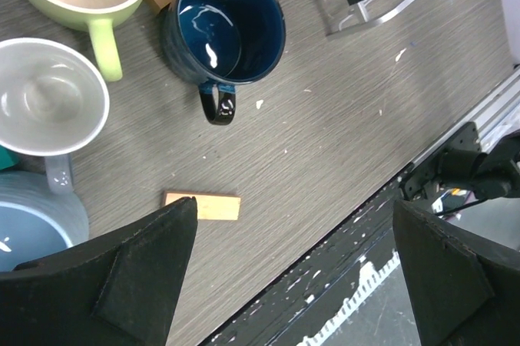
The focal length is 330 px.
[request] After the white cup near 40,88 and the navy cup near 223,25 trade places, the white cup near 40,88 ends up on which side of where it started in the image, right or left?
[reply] Right.
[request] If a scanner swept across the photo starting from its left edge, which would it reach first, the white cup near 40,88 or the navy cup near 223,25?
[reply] The white cup.
